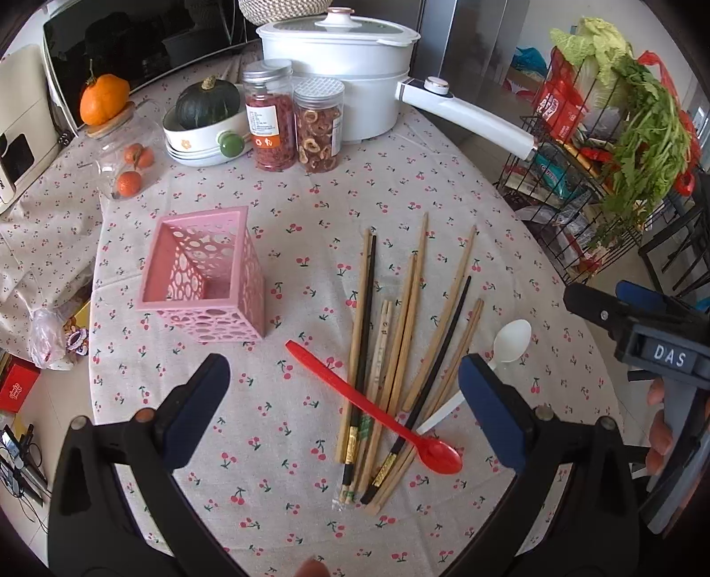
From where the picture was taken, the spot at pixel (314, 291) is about 26.4 cm away.
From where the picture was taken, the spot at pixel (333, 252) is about 28.6 cm away.
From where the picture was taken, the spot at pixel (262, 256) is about 27.8 cm away.
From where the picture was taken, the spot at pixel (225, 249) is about 21.4 cm away.
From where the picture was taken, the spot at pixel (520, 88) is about 152.7 cm away.
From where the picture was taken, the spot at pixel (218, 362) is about 9.6 cm away.
